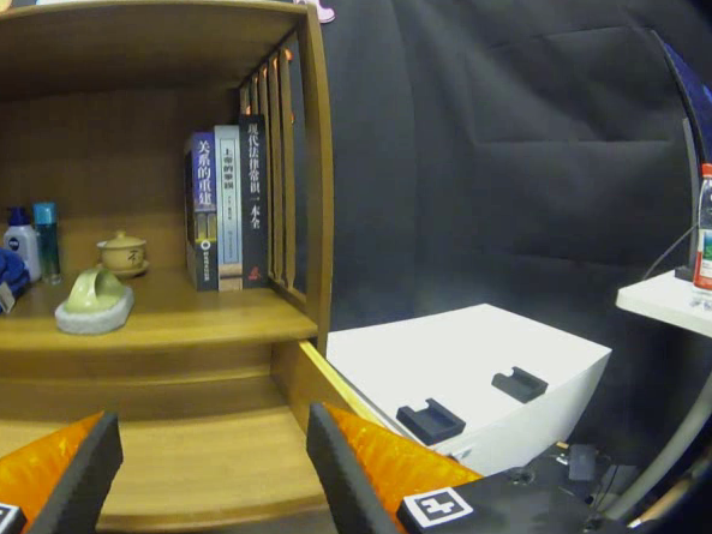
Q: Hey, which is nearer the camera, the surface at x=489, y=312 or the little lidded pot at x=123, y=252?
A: The closer one is the little lidded pot at x=123, y=252.
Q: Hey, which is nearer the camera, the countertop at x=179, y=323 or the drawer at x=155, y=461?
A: The closer one is the drawer.
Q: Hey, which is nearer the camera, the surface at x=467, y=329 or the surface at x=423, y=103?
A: The closer one is the surface at x=467, y=329.
